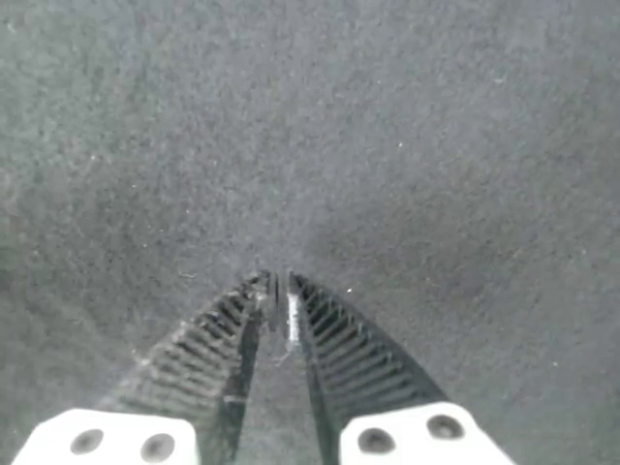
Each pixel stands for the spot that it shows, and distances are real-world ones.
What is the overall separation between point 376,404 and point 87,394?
0.123 metres

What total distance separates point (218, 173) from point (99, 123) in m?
0.035

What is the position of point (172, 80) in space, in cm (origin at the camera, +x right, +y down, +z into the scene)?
(-3.5, -3.9, 11.8)

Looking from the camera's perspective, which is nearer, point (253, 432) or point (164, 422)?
point (164, 422)

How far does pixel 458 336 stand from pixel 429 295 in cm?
1.9

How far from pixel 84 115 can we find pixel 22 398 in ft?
0.363

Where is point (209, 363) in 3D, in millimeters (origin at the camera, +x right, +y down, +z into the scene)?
(-20, 29, 92)

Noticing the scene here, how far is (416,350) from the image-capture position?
15.2 centimetres

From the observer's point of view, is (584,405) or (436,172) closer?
(436,172)

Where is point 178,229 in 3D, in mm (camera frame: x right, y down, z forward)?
(-39, 1, 135)

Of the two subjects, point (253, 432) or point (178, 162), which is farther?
point (253, 432)

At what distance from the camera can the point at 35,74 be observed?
118 millimetres

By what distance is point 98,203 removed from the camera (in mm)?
132

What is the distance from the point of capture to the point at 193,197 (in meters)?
0.131

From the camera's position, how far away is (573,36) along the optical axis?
0.115 m

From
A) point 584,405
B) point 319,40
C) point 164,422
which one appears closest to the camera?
point 164,422

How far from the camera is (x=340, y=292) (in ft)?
0.471

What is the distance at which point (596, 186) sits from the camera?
12.9 cm

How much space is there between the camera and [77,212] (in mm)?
133

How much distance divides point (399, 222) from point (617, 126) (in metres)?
0.065

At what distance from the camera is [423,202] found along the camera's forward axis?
0.131 m

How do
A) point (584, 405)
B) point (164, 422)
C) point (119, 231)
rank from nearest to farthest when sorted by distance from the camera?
point (164, 422)
point (119, 231)
point (584, 405)

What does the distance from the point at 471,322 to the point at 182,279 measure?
0.096m
